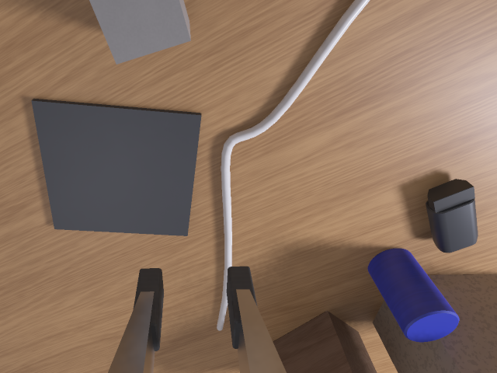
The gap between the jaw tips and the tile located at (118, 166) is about 0.093 metres.
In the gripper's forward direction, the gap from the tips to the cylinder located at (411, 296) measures 0.050 metres.
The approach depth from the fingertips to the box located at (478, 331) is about 0.042 metres.
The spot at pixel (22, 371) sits 0.293 metres from the gripper's fingertips.
